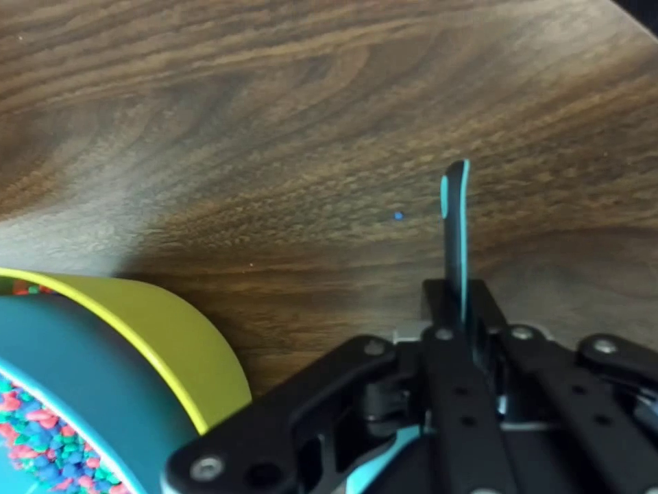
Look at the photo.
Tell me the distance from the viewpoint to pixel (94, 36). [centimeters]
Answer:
24.4 centimeters
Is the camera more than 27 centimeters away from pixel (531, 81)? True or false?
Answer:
false
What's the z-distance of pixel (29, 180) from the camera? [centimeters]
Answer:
29.0 centimeters
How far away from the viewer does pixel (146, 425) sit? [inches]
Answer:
7.0 inches
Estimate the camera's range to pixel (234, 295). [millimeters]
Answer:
258 millimeters
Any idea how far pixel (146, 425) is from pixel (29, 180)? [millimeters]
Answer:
180 millimeters
